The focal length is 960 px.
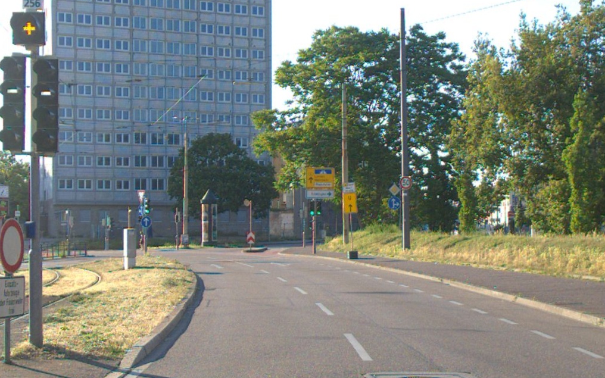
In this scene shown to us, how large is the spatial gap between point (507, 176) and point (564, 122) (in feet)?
23.2

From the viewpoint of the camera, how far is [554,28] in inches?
1980

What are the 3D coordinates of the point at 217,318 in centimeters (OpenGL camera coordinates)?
(-153, -223, -1734)

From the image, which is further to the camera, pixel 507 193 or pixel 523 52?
pixel 507 193

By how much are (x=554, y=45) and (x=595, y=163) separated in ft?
51.5

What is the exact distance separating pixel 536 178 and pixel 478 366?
3656cm

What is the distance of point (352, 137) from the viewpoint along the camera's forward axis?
247 feet

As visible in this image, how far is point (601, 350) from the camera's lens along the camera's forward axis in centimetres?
1258

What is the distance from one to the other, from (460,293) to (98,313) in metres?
9.59

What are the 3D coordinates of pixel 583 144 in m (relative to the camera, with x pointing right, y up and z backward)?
(12.72, 1.88, -43.71)

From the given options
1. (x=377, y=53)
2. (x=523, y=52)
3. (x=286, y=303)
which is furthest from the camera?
(x=377, y=53)

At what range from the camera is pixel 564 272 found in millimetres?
27260

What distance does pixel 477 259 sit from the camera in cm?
3543

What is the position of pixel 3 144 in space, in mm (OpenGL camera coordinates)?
(-3468, 491, -11155)

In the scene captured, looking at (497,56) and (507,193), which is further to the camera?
(507,193)

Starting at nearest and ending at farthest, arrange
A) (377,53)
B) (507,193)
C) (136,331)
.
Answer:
(136,331) < (507,193) < (377,53)

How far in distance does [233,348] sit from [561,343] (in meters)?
4.58

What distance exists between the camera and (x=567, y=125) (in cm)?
4489

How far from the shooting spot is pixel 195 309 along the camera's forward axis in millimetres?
19770

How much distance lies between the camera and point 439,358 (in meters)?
11.7

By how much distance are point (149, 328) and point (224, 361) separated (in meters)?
3.21

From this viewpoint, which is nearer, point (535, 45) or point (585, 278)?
point (585, 278)

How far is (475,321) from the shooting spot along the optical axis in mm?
16335
